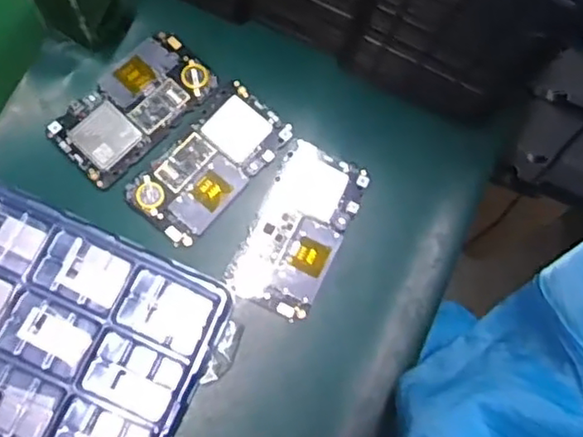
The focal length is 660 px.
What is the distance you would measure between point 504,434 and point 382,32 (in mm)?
290

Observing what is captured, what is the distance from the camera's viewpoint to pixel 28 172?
0.474 m

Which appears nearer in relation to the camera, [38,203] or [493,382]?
[493,382]

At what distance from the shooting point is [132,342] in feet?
1.474

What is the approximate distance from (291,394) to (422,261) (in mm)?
137

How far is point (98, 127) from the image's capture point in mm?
494

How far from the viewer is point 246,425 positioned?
0.464m

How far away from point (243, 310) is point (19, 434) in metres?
0.166

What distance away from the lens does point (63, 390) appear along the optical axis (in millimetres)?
438

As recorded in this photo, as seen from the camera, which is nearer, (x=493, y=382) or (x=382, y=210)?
(x=493, y=382)

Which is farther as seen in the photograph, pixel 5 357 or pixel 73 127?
pixel 73 127

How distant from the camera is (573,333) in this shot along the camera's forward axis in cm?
27.4

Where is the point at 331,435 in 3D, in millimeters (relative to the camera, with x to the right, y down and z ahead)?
(27, 149, 462)

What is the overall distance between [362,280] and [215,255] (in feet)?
0.357

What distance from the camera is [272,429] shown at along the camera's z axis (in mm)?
465

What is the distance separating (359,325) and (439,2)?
0.227 metres

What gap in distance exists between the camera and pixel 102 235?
0.464 m

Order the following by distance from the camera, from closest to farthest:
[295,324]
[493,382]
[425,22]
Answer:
[493,382]
[425,22]
[295,324]

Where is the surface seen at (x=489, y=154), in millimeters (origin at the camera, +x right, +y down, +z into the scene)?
(153, -50, 517)

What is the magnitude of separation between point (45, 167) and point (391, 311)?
0.274 meters

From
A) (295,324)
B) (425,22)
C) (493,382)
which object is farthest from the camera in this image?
(295,324)

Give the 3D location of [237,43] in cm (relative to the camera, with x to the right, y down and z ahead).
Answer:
(-4.5, -14.3, 53.2)

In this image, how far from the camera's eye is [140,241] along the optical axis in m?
0.477
